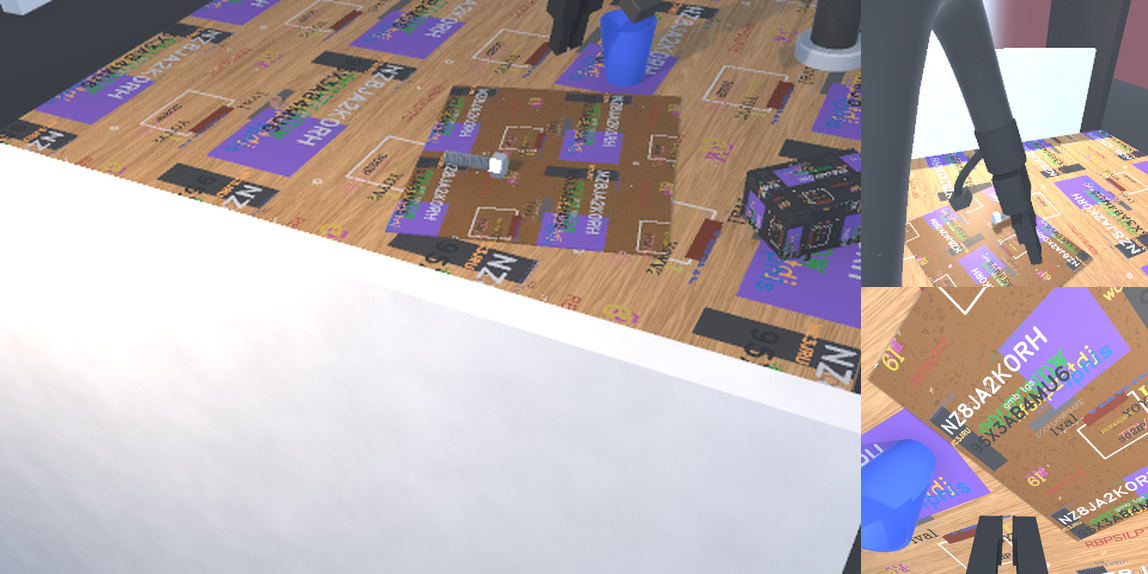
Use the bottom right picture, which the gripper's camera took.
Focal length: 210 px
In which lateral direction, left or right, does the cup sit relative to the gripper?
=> The answer is left.
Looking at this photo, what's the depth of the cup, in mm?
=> Around 153 mm.
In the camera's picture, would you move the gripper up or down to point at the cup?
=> Move up in the image.
